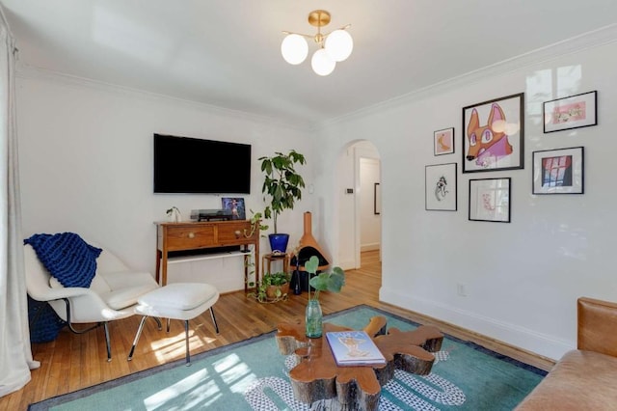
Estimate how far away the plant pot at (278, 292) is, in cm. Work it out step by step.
Edges: (265, 291), (288, 291)
Actual span ≈ 27.5 cm
Span in the image = 288 - 265 = 23 px
Focal length ≈ 310 px
Distance = focal length * actual span / span in the image = 310 * 27.5 / 23 = 370.7 cm
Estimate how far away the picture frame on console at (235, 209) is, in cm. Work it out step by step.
Edges: (221, 208), (245, 208)
Actual span ≈ 31.1 cm
Span in the image = 245 - 221 = 24 px
Distance = focal length * actual span / span in the image = 310 * 31.1 / 24 = 401.7 cm
